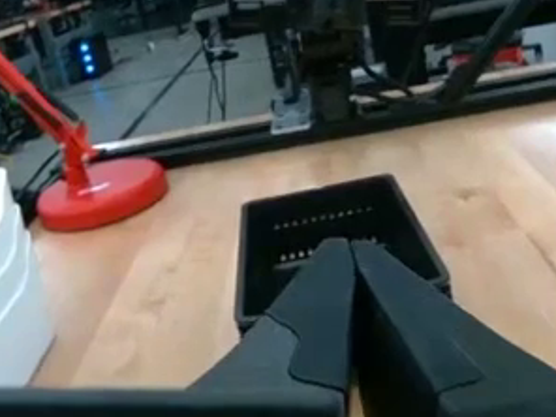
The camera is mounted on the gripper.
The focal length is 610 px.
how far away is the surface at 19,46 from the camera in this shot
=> 451.5 cm
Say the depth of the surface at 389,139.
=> 71.6 cm
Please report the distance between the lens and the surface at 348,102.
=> 75.3 cm
